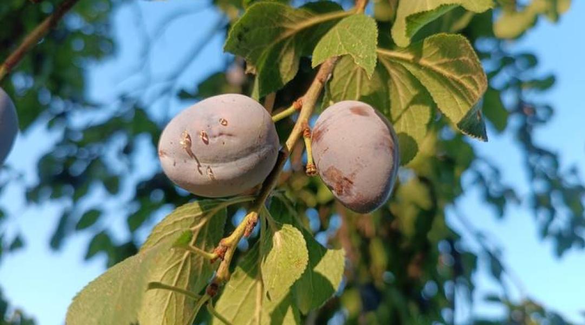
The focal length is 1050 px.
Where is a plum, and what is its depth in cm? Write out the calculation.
Position in the image: (219, 146)
Edges: (161, 162), (275, 131)
Span in the image = sqrt((275 - 161)^2 + (162 - 131)^2) = 118 px
Real span: about 4.0 cm
Depth = focal length * real span / span in the image = 1050 * 4.0 / 118 = 35.6 cm
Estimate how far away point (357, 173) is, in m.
0.364
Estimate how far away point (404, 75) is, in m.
0.431
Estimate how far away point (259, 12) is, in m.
0.403
